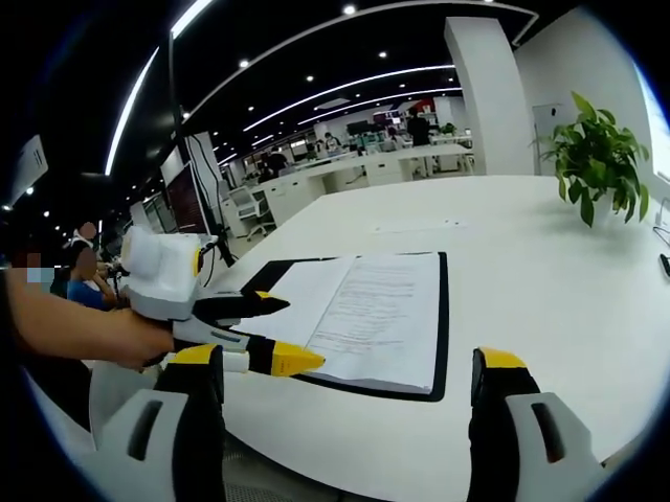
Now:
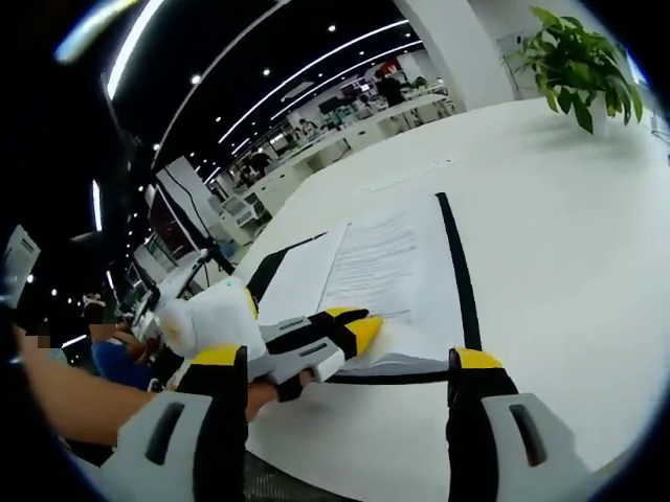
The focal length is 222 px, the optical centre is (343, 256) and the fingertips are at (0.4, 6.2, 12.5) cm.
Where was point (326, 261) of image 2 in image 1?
[331, 285]
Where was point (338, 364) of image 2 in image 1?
[328, 371]
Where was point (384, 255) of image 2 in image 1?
[385, 294]
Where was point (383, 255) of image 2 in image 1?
[384, 294]
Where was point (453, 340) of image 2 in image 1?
[427, 373]
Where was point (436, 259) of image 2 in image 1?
[426, 309]
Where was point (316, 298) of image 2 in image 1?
[318, 313]
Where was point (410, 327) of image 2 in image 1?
[398, 355]
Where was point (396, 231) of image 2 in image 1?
[398, 277]
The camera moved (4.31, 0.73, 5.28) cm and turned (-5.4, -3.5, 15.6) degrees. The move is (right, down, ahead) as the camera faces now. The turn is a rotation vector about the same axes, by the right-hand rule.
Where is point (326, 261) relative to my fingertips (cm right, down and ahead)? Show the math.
In image 1: (331, 285)
Lens distortion: small
With the camera's turn undone = (331, 285) rotated by (5.4, 3.5, -15.6) degrees = (350, 264)
Shift in x = 350 − 326 = 24 px
Pixels from centre = 350 − 343 = 7 px
Depth = (focal length × move right − pixels from centre × move ahead) / shift = (222 × 4.31 − 7 × 5.28) / 24 = (956.82 − 36.96) / 24 = 919.86 / 24 = 38.3 cm
Right of the camera = (x − centre x) × depth / focal length = (326 − 343) × 38.3 / 222 = -2.9 cm
Down from the camera = (y − centre y) × depth / focal length = (261 − 256) × 38.3 / 222 = 0.9 cm
Offset = (right, down, depth) − fingertips = (-2.9, 0.9, 38.3) − (0.4, 6.2, 12.5) = (-3.3, -5.3, 25.8) cm
Between the fingers? no
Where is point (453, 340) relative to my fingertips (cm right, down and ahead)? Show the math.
In image 1: (427, 373)
Lens distortion: too large to triangulate
Depth by eye ≈ 16.7 cm
Right of the camera ≈ 9.6 cm
Down from the camera ≈ 7.3 cm
Offset = (right, down, depth) − fingertips = (9.6, 7.3, 16.7) − (0.4, 6.2, 12.5) = (9.2, 1.1, 4.2) cm
Between the fingers? no
